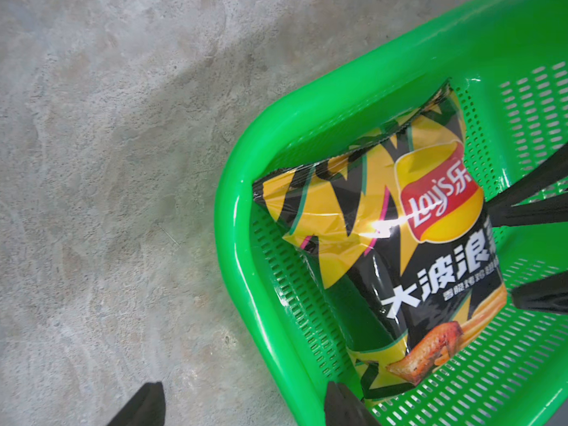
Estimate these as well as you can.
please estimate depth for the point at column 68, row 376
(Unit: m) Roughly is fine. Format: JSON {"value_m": 0.17}
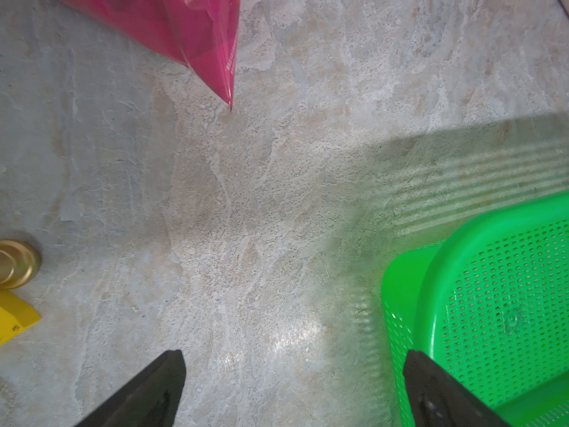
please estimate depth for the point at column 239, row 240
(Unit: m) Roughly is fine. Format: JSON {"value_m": 0.20}
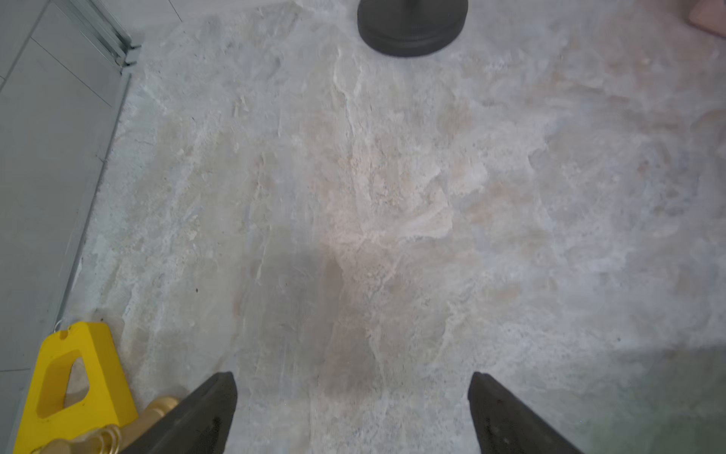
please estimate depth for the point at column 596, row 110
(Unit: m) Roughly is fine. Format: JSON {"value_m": 0.21}
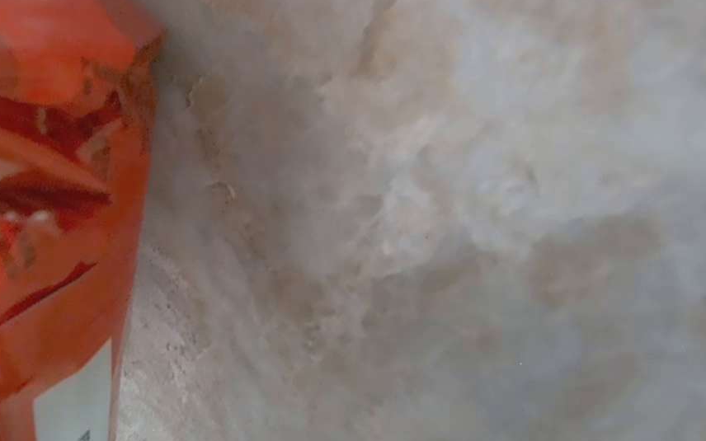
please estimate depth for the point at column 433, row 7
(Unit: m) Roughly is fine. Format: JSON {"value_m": 0.08}
